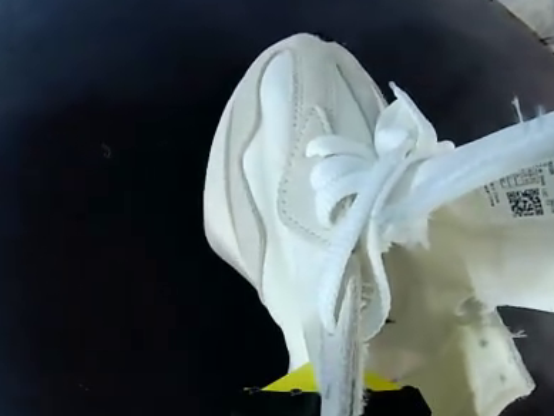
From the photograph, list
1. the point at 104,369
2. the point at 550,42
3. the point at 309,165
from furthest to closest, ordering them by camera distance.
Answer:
the point at 550,42
the point at 104,369
the point at 309,165

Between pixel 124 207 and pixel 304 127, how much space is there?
0.400 ft

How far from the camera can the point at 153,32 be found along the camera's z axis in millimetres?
188

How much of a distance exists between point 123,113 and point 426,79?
0.801 feet

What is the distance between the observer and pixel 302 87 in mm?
118

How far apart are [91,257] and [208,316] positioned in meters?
0.08

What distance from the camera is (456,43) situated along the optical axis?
0.25 metres

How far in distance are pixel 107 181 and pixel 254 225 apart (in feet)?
0.37

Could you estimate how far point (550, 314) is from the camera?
22.8 cm

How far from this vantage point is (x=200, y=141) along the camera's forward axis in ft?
0.60

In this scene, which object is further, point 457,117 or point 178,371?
point 457,117

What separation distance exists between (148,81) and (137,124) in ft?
0.11

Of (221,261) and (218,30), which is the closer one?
(221,261)

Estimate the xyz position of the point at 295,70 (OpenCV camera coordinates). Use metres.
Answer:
(0.006, -0.059, 0.121)

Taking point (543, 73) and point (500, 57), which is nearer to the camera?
point (500, 57)

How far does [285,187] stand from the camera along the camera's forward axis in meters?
0.11

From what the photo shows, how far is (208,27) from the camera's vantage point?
0.20 metres

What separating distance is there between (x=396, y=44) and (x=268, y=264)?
0.755ft

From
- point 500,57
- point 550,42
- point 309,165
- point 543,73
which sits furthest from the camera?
point 550,42

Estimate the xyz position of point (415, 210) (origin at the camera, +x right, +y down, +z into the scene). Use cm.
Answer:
(3.9, 0.0, 7.8)

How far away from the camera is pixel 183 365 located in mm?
161

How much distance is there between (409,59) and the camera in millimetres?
229

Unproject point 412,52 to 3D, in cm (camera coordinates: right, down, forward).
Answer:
(11.6, -14.9, 23.1)
